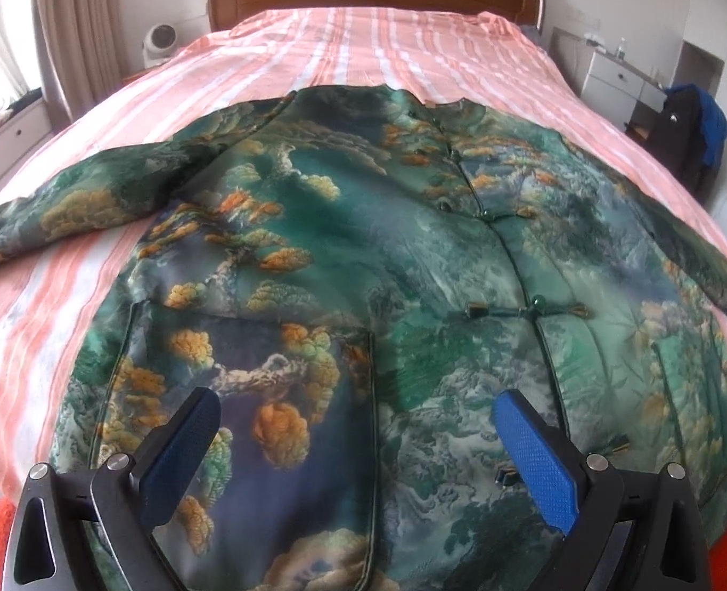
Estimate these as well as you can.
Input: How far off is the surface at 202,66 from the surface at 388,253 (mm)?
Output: The Euclidean distance from the surface at 388,253 to the surface at 202,66 measures 875 mm.
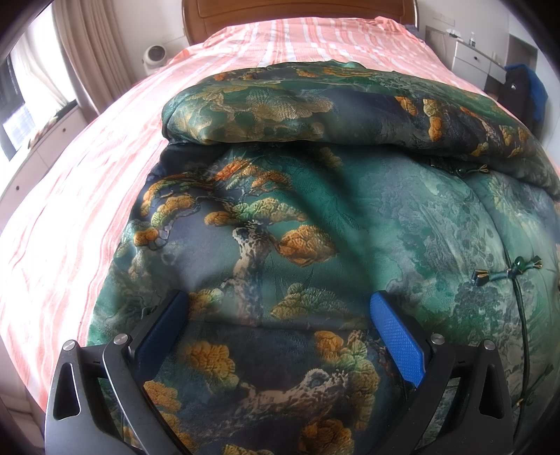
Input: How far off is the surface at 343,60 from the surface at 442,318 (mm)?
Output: The Euclidean distance from the surface at 442,318 to the surface at 343,60 measures 692 mm.
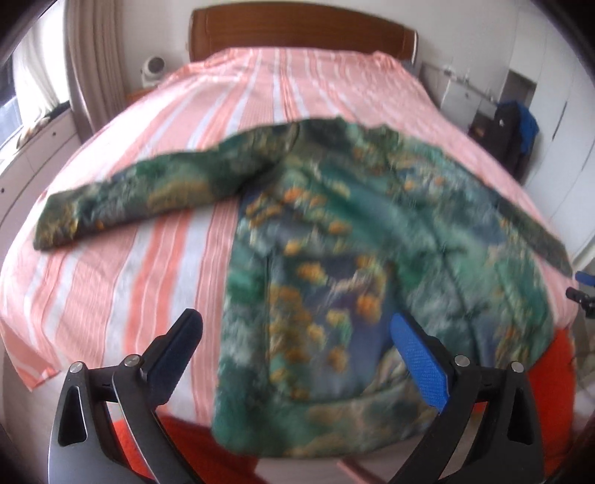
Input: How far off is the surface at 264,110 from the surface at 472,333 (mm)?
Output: The Euclidean distance from the surface at 472,333 to the surface at 264,110 measures 701 mm.
